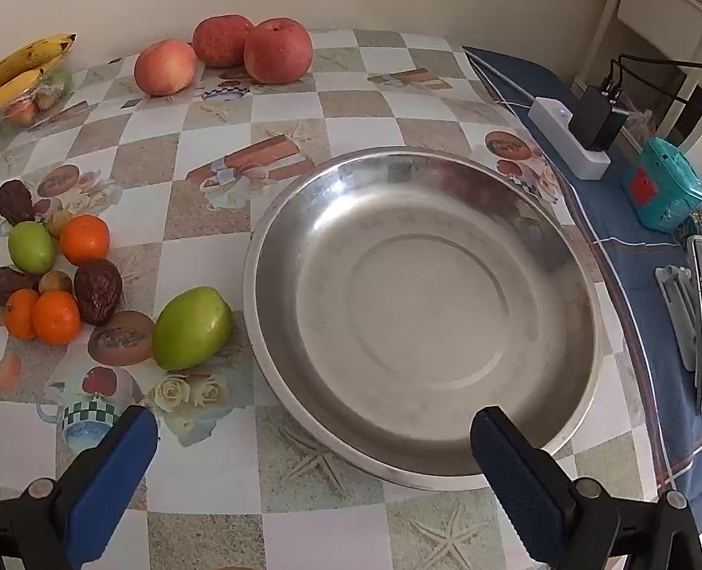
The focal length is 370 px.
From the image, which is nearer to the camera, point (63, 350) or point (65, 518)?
point (65, 518)

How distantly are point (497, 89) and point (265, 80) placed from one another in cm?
29.3

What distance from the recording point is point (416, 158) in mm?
270

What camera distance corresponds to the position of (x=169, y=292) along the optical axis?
0.224 metres

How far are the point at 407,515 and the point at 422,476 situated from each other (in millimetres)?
39

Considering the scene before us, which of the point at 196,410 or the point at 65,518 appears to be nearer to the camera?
the point at 65,518

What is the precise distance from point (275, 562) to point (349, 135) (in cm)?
31.8

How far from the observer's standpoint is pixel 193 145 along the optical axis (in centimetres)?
29.0

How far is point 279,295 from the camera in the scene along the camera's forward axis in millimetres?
216

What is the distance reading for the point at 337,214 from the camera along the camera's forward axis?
0.857ft

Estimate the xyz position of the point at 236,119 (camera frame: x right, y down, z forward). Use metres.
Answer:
(-0.103, -0.156, 0.310)

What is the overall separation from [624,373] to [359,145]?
0.288 metres

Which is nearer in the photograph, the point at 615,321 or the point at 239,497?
the point at 239,497

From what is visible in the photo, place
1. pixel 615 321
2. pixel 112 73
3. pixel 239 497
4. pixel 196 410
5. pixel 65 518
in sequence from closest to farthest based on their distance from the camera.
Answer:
pixel 65 518 → pixel 239 497 → pixel 196 410 → pixel 615 321 → pixel 112 73

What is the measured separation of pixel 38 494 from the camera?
1.92 inches

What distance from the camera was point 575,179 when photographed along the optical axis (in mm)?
342

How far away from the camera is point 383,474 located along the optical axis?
0.506ft

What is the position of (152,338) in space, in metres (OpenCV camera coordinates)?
(-0.112, 0.030, 0.187)

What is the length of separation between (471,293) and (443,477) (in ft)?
0.431

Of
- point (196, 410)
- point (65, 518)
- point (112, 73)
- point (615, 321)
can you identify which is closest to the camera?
point (65, 518)

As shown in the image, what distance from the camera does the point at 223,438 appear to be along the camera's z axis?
0.600 feet

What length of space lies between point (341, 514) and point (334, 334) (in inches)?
4.15

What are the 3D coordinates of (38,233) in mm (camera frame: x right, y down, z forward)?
(-232, -43, 204)
